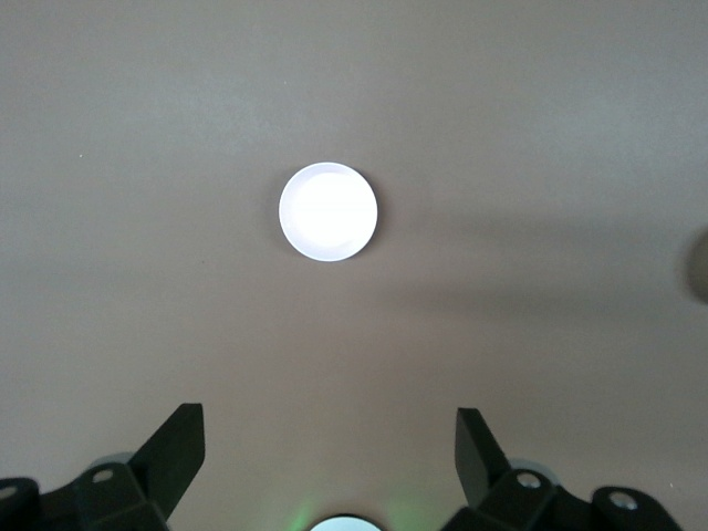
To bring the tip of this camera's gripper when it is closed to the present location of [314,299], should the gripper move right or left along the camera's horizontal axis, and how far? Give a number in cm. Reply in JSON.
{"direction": "left", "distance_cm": 4.9}

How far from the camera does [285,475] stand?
667 mm

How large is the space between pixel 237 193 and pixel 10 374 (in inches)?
17.97

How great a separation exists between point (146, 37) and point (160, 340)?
15.80 inches

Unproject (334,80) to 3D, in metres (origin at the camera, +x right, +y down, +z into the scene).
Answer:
(-0.028, -0.234, 0.526)

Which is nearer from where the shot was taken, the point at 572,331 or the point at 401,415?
the point at 572,331

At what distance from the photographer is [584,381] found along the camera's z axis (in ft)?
1.987

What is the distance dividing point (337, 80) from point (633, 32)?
1.154ft

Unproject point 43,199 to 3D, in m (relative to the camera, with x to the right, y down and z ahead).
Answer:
(-0.426, -0.096, 0.577)

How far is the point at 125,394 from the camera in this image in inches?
25.37

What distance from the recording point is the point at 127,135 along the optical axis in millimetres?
552

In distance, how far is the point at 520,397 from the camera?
2.022ft

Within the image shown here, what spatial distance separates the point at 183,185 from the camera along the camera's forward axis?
1.854 feet

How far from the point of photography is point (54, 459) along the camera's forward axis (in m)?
0.678

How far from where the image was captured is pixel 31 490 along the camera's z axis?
0.106 meters

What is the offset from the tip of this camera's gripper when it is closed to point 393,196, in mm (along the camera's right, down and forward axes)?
(57, -158, 394)

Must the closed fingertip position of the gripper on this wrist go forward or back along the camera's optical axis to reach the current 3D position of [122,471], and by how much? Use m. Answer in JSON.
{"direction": "back", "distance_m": 0.053}

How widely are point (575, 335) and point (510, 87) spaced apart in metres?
0.341

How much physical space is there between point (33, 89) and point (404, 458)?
716 millimetres

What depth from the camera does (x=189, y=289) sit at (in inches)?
23.60

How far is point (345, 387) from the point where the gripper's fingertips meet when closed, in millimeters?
474

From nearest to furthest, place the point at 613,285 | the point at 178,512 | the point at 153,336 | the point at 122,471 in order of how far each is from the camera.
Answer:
1. the point at 122,471
2. the point at 613,285
3. the point at 153,336
4. the point at 178,512

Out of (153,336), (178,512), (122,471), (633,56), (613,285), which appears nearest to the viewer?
(122,471)

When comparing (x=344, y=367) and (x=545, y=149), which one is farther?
(x=344, y=367)

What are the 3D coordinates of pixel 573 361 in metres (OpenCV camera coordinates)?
(0.304, 0.128, 0.600)

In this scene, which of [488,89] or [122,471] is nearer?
[122,471]

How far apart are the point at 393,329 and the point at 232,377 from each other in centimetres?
24.7
